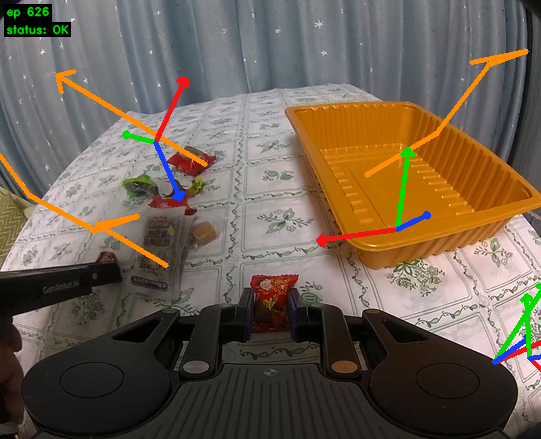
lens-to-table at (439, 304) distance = 16 centimetres
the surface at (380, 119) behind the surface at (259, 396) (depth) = 28 centimetres
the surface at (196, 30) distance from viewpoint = 57 centimetres
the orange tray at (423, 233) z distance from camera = 13 centimetres
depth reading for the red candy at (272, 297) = 14 centimetres
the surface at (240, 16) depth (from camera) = 55 centimetres
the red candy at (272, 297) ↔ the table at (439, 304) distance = 13 centimetres
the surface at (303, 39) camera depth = 63 centimetres
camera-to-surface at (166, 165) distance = 38 centimetres
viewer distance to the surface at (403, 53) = 65 centimetres
